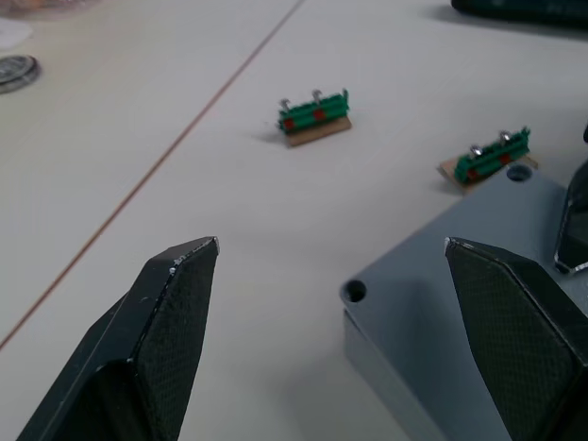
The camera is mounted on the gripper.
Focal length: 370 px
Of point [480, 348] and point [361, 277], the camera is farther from point [361, 277].
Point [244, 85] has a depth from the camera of 29.6 centimetres.
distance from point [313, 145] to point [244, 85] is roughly 9.3 centimetres
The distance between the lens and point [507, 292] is 7.2 centimetres.
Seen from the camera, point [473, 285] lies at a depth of 8.7 centimetres.
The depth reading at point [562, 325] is 6.1 centimetres.
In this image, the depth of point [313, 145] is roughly 24.5 centimetres.
